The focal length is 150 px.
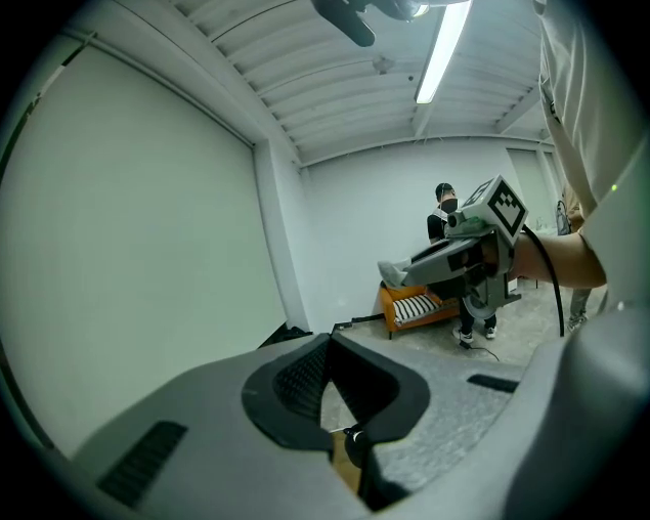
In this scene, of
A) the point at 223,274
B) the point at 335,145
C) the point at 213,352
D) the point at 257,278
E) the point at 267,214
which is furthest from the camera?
the point at 335,145

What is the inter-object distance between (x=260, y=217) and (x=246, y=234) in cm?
34.1

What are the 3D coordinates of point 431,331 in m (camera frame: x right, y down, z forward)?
(1.381, 0.932, 1.673)

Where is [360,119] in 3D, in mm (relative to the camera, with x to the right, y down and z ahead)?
(505, -2001, 1701)

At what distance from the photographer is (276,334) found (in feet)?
4.53

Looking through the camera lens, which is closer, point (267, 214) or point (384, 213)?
point (267, 214)

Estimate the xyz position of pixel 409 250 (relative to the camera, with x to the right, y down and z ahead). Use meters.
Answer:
(1.341, -0.152, 2.253)

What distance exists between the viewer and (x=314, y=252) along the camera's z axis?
226.2 cm

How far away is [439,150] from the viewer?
6.559ft

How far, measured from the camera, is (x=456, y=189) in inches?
79.14

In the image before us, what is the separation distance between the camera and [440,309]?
1568 millimetres

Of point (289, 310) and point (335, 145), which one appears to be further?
point (335, 145)

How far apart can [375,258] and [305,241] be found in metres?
1.13

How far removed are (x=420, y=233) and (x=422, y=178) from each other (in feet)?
3.09

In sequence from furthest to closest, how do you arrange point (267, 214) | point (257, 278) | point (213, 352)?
1. point (267, 214)
2. point (257, 278)
3. point (213, 352)

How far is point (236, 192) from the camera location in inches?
45.62

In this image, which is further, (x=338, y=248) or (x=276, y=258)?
(x=338, y=248)

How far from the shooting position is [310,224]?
7.769 ft

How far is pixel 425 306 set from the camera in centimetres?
166.3

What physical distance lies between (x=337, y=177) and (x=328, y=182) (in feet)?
0.58

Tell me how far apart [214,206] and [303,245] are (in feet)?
3.60

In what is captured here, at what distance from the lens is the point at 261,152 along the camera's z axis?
146.2cm

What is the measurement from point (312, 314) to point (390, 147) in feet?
9.43
